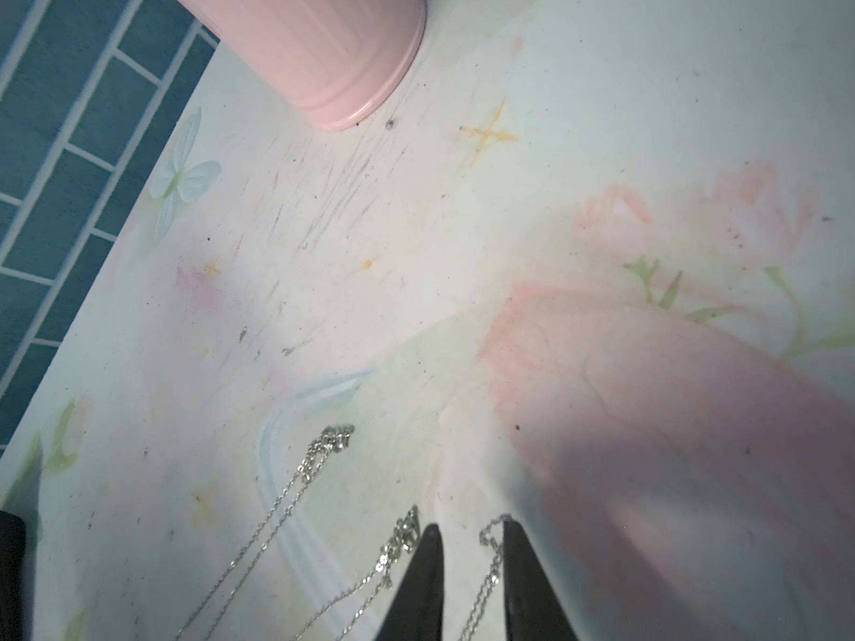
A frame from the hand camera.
From the fingertips, the distance to the pink cup comes to 0.19 meters.
